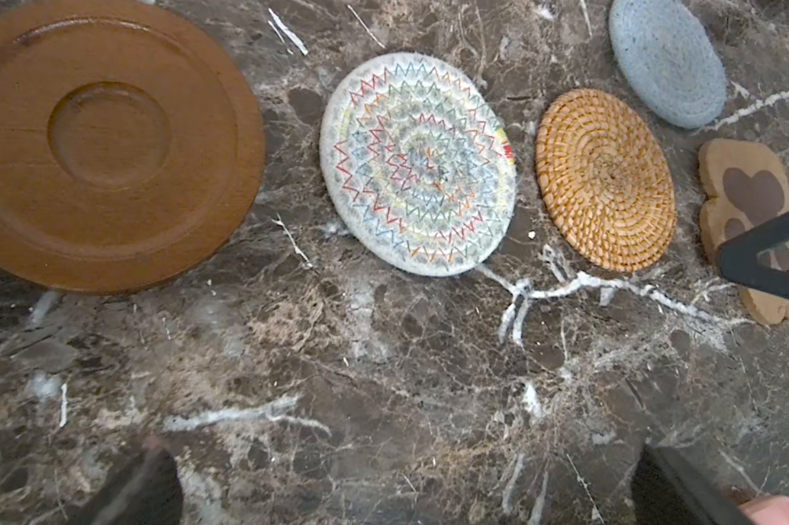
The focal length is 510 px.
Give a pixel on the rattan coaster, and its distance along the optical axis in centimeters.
x=606, y=180, 30.3 cm
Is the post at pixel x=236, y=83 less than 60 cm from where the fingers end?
Post not found
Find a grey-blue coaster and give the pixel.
x=667, y=55
